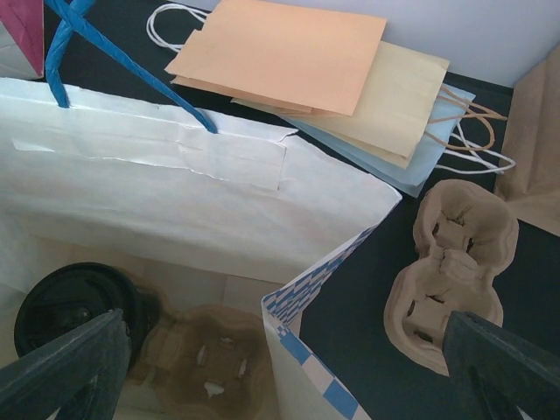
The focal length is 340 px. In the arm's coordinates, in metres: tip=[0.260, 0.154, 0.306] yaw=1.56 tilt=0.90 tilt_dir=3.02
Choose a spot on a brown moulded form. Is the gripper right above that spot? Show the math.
Brown moulded form: pixel (465, 227)
Spot straight below the gripper: (250, 359)
Offset right in the image ≈ 0.260 m
Offset up in the image ≈ 0.150 m
Image right, in the arm's axes = (cos(yaw), sin(yaw)) = (cos(1.56), sin(1.56)) = (0.011, 1.000)
Image up, in the arm's axes = (-sin(yaw), cos(yaw)) = (-1.000, 0.011)
Move = offset right × image right + offset up × image up = 0.260 × (0.011, 1.000) + 0.150 × (-1.000, 0.011) = (-0.147, 0.262) m
Goal = tip + move = (0.260, 0.154) + (-0.147, 0.262) = (0.113, 0.416) m
Length of the move = √((-0.147)² + 0.262²) = 0.300 m
Lined up (within 0.02 m)? 0.300 ≥ 0.02, so no
